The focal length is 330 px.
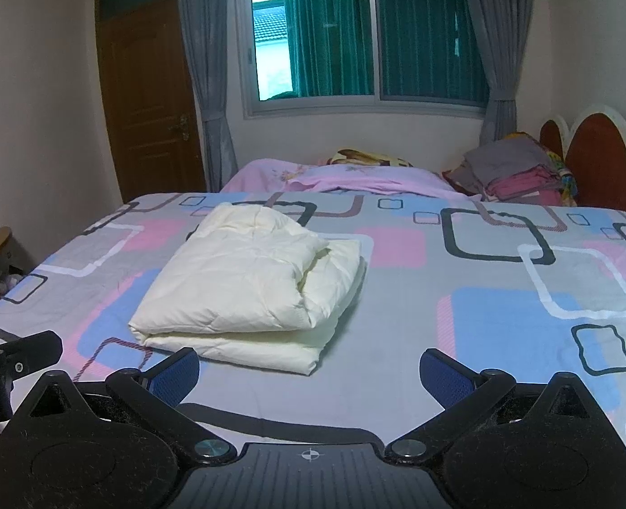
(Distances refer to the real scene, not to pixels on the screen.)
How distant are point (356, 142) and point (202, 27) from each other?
133.0 centimetres

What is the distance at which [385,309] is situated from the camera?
397mm

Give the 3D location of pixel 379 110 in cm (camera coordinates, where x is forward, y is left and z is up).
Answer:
(207.2, -44.1, 96.4)

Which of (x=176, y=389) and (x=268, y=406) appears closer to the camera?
(x=176, y=389)

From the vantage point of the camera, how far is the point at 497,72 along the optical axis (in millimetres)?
1723

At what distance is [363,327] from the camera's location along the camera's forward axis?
0.370m

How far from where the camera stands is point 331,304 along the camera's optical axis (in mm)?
352

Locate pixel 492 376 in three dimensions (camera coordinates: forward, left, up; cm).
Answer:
(8.1, -5.1, -3.4)

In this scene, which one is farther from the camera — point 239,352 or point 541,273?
point 541,273

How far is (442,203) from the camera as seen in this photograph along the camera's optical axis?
2.311 feet

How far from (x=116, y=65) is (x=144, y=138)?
2.350 feet

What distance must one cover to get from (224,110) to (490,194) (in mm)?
1718

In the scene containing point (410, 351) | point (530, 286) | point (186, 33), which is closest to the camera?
point (410, 351)

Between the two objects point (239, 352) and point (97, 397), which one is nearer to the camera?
point (97, 397)

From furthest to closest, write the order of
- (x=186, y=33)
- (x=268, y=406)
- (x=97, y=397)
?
(x=186, y=33) > (x=268, y=406) > (x=97, y=397)

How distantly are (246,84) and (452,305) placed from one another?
7.131 ft

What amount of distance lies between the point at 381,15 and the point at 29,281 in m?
2.350

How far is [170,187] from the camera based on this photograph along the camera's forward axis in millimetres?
2428

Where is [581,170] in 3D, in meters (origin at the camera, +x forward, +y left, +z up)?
(1.356, -1.467, 0.479)

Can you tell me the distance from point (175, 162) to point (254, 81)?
2.787ft

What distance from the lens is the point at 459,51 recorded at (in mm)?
1821

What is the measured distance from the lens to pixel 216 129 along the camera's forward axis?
208.0 cm

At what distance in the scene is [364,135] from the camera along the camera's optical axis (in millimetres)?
2147
